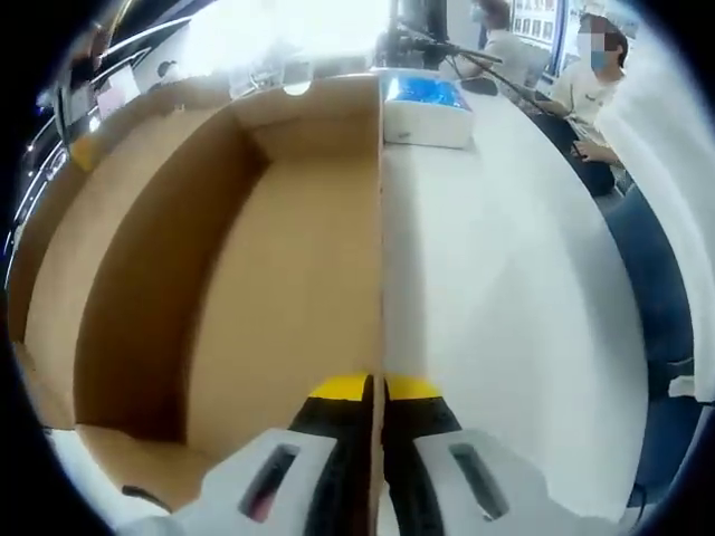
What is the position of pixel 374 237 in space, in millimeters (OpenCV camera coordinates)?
(4, -25, 175)

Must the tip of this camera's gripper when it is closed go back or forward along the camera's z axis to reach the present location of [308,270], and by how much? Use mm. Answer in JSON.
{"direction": "forward", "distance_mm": 38}

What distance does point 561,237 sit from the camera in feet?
0.559

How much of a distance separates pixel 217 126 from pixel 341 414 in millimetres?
244

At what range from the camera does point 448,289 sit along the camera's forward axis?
0.502 feet

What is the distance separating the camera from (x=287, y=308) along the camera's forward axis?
149 millimetres

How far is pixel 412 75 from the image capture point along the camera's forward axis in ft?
0.854

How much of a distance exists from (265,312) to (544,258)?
0.223 m

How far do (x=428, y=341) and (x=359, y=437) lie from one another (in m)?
0.086

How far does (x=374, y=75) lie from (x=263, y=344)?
0.232 meters

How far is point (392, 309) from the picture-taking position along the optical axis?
148 millimetres

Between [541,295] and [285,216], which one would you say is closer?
[541,295]

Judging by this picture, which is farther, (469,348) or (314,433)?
(469,348)

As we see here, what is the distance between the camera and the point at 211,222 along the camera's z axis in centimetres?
17.4

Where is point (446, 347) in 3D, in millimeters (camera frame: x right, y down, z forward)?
(47, 46, 133)

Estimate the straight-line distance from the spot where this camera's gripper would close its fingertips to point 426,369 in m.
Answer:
0.036

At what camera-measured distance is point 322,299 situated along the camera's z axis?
0.495 ft

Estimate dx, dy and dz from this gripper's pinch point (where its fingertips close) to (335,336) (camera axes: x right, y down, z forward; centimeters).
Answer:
(-1.8, -1.1, 1.4)

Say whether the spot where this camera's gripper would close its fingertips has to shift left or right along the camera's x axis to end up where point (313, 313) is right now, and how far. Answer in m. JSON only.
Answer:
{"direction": "left", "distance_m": 0.033}

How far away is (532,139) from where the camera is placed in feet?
0.890

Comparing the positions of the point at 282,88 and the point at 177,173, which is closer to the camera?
the point at 177,173

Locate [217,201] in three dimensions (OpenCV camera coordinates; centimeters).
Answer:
(-14.0, -6.5, 17.9)

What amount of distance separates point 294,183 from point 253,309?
0.130 metres

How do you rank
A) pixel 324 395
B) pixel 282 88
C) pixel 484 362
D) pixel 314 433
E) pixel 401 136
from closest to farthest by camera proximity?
pixel 314 433 → pixel 324 395 → pixel 484 362 → pixel 282 88 → pixel 401 136

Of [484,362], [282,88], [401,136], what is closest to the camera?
[484,362]

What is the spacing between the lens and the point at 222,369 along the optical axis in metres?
0.127

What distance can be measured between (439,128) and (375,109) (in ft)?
0.289
